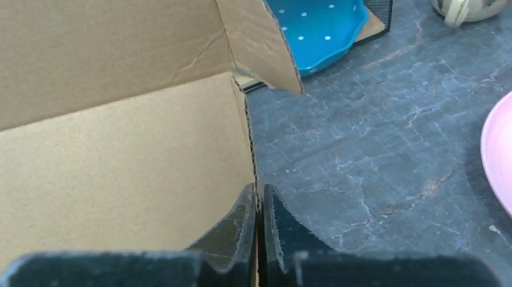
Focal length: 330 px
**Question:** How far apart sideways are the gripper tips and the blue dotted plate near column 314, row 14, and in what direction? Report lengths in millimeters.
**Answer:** right: 68

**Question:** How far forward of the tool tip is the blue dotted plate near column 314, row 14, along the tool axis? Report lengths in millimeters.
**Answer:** 333

